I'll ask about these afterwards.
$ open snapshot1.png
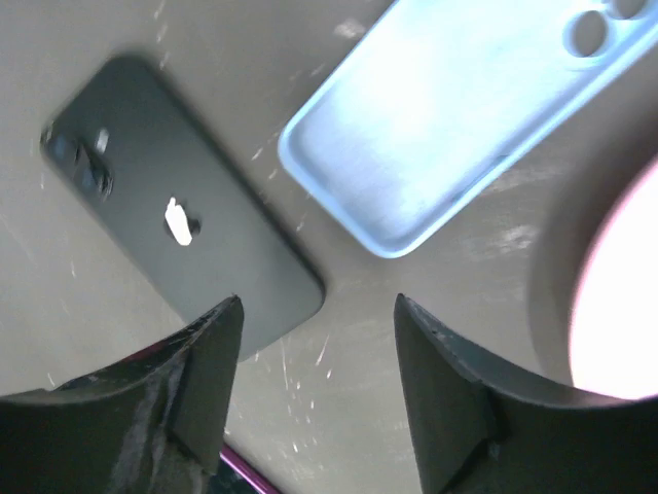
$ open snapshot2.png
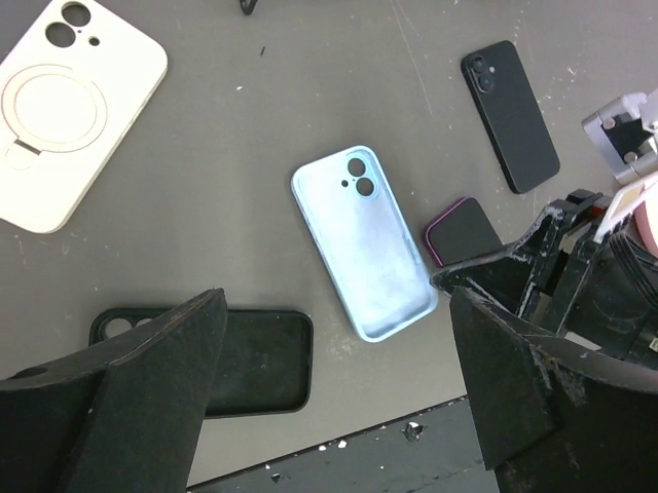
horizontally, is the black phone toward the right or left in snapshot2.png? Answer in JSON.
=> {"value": "right"}
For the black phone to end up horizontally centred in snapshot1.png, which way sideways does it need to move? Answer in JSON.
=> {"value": "right"}
